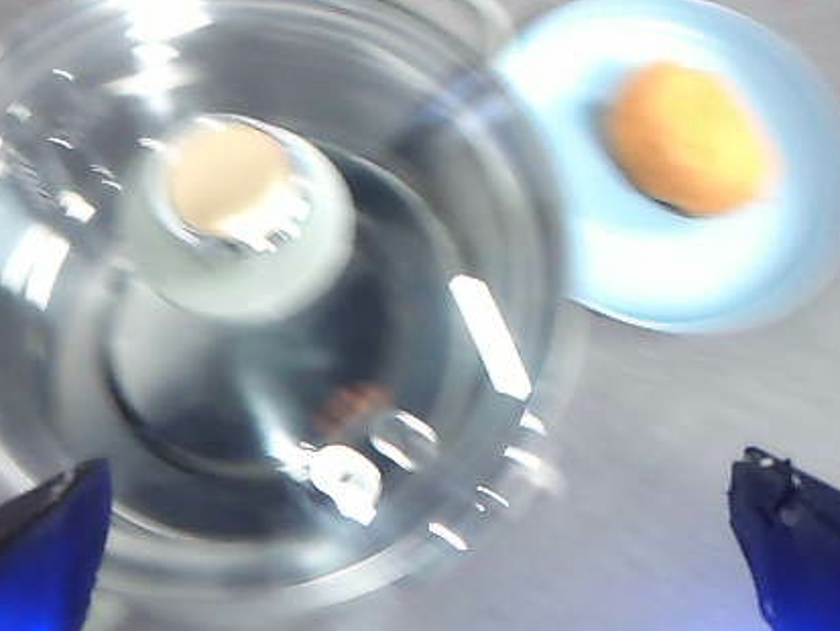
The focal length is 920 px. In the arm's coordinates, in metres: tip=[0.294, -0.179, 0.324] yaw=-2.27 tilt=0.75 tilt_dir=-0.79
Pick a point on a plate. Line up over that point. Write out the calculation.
Plate: pixel (651, 265)
Where the gripper would land: (372, 616)
Error right in the image: about 0.144 m
Error up in the image: about 0.175 m
Image right, in the arm's axes = (cos(yaw), sin(yaw)) = (cos(-2.27), sin(-2.27)) = (-0.644, -0.765)
Image up, in the arm's axes = (-sin(yaw), cos(yaw)) = (0.765, -0.644)
Move = error right * image right + error up * image up = 0.144 * (-0.644, -0.765) + 0.175 * (0.765, -0.644) = (0.041, -0.223) m
New position = tip + move = (0.294, -0.179) + (0.041, -0.223) = (0.335, -0.402) m
Length of the move = sqrt(0.041^2 + (-0.223)^2) = 0.227 m
Lined up already (within 0.02 m)? 0.227 >= 0.02, so no
